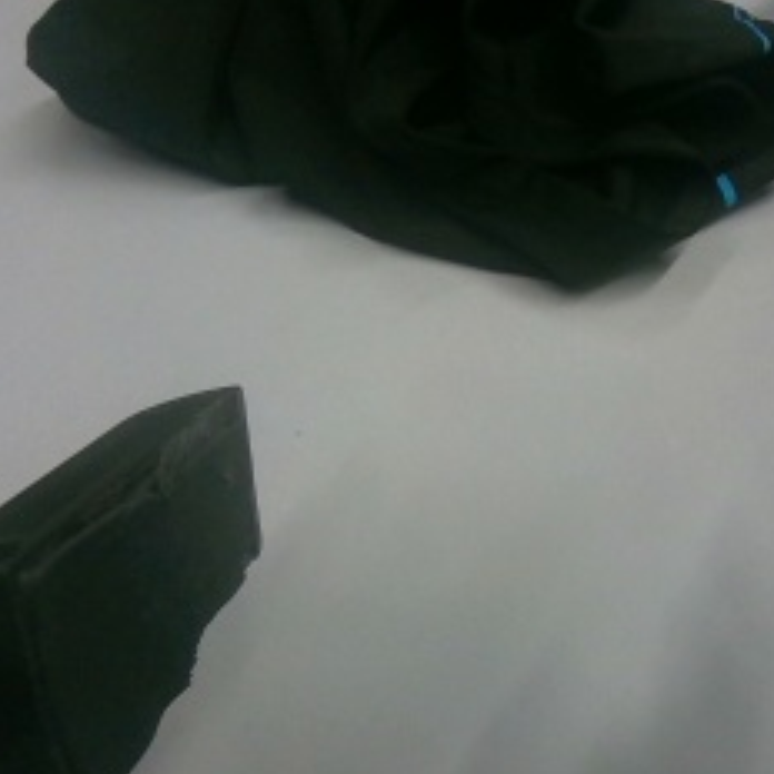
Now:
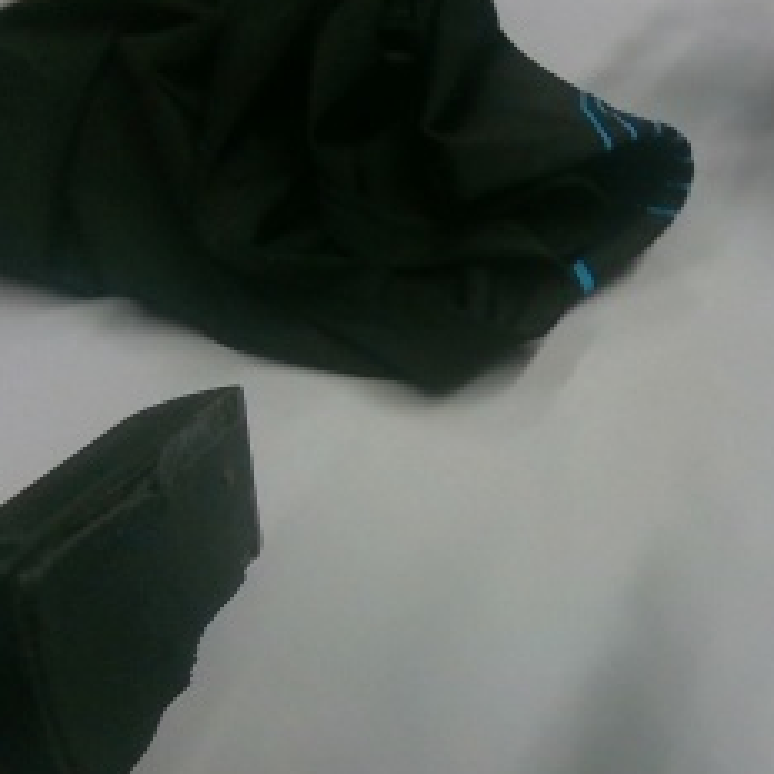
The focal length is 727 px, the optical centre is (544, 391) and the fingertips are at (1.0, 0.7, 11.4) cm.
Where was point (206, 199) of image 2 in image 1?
[358, 81]
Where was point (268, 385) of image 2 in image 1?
[402, 275]
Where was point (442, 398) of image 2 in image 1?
[577, 297]
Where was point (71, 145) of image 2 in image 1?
[234, 30]
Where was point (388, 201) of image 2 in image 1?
[535, 98]
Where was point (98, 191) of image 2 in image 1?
[256, 79]
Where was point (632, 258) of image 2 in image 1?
out of view
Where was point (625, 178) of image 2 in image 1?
out of view
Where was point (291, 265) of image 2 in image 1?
[437, 147]
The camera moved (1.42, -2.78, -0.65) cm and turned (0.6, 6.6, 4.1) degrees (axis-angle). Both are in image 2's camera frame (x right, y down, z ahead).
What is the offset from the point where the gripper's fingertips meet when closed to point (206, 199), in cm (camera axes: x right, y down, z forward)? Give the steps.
In image 1: (358, 81)
Lens distortion: small
With the camera's turn undone = (358, 81) rotated by (-0.6, -6.6, -4.1) degrees = (244, 96)
Shift in y = 96 - 199 = -103 px
Pixels from centre = 96 - 391 = -295 px
Depth = (focal length * move down - pixels from centre * move ahead) / shift = (727 * (-2.78) - (-295) * (-0.65)) / (-103) = (-2021.06 - 191.75) / (-103) = -2212.81 / (-103) = 21.5 cm
Right of the camera = (x - centre x) * depth / focal length = (206 - 544) * 21.5 / 727 = -10.0 cm
Down from the camera = (y - centre y) * depth / focal length = (199 - 391) * 21.5 / 727 = -5.7 cm
Offset = (right, down, depth) - fingertips = (-10.0, -5.7, 21.5) - (1.0, 0.7, 11.4) = (-11.0, -6.4, 10.1) cm
Between the fingers? no
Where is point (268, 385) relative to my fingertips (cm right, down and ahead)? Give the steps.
In image 1: (402, 275)
Lens distortion: small
With the camera's turn undone = (402, 275) rotated by (-0.6, -6.6, -4.1) degrees = (305, 293)
Shift in y = 293 - 385 = -92 px
Pixels from centre = 293 - 391 = -98 px
Depth = (focal length * move down - pixels from centre * move ahead) / shift = (727 * (-2.78) - (-98) * (-0.65)) / (-92) = (-2021.06 - 63.7) / (-92) = -2084.76 / (-92) = 22.7 cm
Right of the camera = (x - centre x) * depth / focal length = (268 - 544) * 22.7 / 727 = -8.6 cm
Down from the camera = (y - centre y) * depth / focal length = (385 - 391) * 22.7 / 727 = -0.2 cm
Offset = (right, down, depth) - fingertips = (-8.6, -0.2, 22.7) - (1.0, 0.7, 11.4) = (-9.6, -0.9, 11.3) cm
Between the fingers? no
